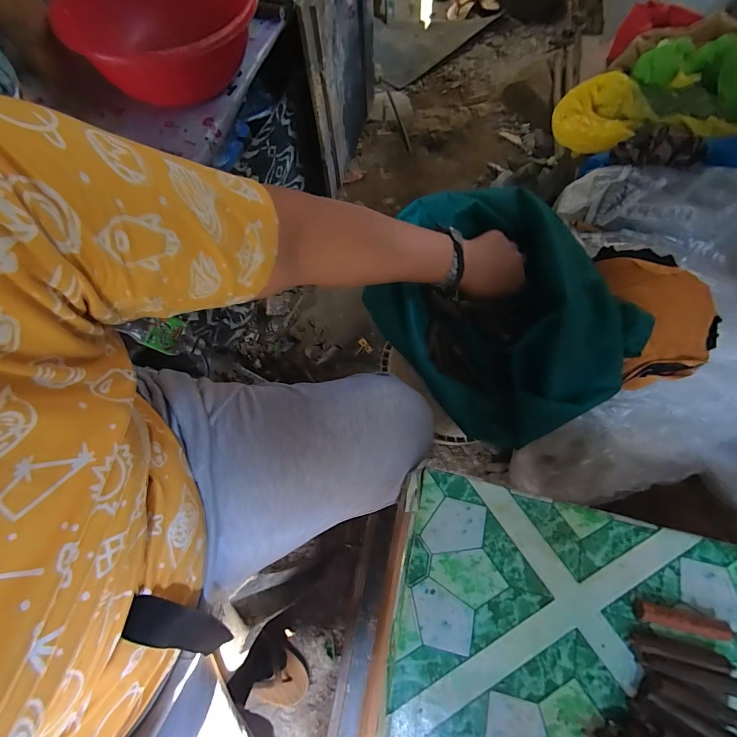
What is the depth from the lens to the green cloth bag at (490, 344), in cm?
48.4
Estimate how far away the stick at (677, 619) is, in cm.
27.8
